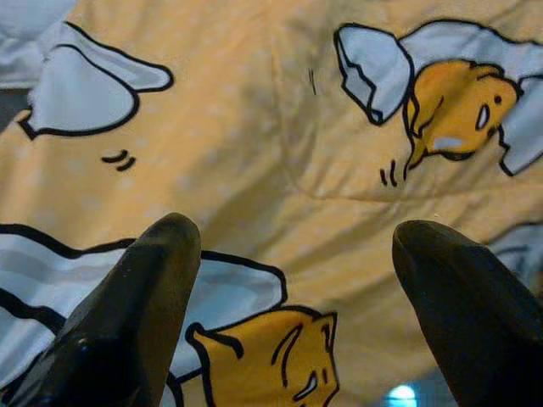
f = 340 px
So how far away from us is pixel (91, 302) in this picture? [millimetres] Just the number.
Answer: 64
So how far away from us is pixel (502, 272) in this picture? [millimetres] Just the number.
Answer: 69
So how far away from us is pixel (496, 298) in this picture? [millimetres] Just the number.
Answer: 65
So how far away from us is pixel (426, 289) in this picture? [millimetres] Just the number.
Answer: 84
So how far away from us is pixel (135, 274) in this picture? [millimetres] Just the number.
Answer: 68
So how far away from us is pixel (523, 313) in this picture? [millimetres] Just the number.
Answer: 61
